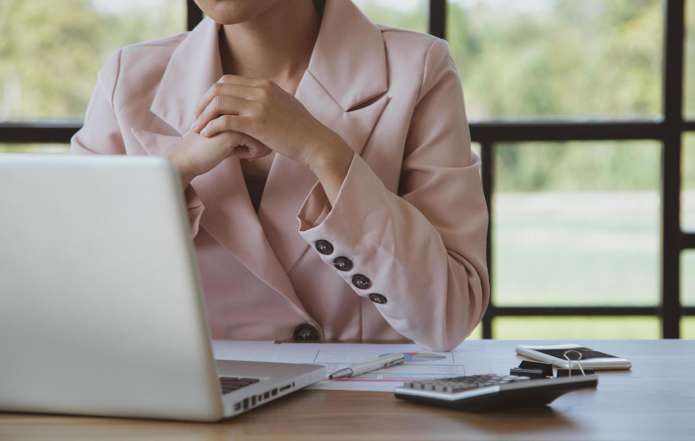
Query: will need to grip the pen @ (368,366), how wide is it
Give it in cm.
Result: Looks like 1.0 centimetres.
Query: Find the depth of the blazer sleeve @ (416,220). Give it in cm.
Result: 128.1 centimetres, roughly.
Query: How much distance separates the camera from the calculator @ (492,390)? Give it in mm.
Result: Approximately 995 millimetres.
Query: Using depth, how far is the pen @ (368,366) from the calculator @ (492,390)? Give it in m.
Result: Around 0.194 metres.
